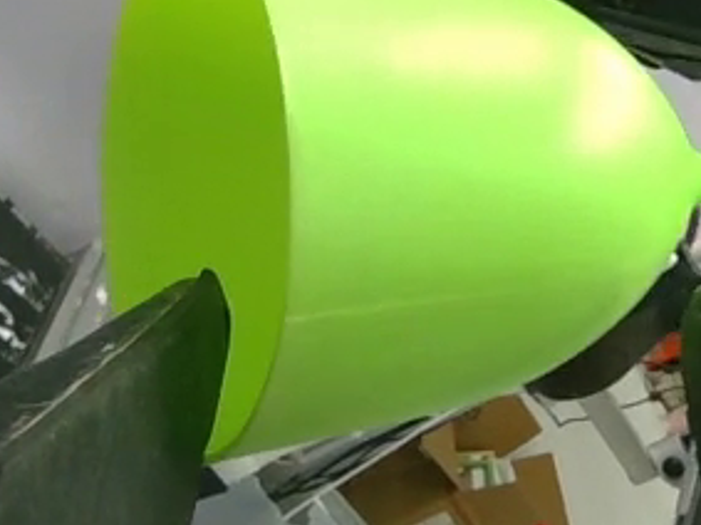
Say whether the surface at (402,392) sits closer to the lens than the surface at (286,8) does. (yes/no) no
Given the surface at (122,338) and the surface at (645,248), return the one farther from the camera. the surface at (645,248)
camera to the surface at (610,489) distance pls approximately 123.8 in
